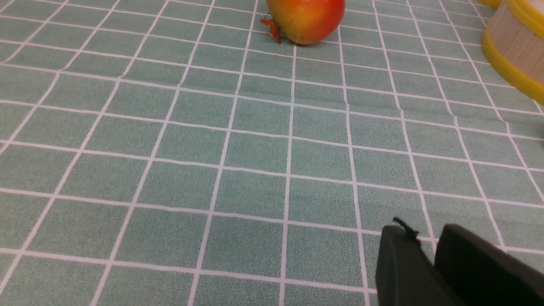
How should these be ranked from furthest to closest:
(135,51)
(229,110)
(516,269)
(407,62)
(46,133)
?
(407,62) > (135,51) > (229,110) > (46,133) > (516,269)

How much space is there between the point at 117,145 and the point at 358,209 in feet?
0.58

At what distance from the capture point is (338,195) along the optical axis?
0.888ft

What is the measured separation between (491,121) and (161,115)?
0.29m

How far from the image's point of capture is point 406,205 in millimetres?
272

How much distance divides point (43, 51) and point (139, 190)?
18.4cm

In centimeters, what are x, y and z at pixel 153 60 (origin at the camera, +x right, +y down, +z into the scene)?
(-11.0, -8.9, 35.1)

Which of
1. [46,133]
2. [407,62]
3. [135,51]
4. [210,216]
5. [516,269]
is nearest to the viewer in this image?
[516,269]

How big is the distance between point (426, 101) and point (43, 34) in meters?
0.36

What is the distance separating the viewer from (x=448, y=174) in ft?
0.98

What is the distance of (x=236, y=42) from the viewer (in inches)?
15.40

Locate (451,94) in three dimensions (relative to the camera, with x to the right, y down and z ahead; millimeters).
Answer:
(172, -62, 377)

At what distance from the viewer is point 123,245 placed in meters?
0.22

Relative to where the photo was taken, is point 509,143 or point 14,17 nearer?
point 509,143

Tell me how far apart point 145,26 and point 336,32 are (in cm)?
20.5

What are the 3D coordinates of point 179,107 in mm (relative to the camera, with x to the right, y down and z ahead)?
(-77, -41, 311)

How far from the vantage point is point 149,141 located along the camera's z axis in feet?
0.92

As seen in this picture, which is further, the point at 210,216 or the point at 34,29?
the point at 34,29

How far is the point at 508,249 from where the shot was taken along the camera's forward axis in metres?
0.26

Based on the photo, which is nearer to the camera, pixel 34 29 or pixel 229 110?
pixel 229 110

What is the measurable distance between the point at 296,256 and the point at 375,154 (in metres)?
0.12

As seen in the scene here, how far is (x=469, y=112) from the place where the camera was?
360mm

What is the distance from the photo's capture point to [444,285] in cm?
8.8
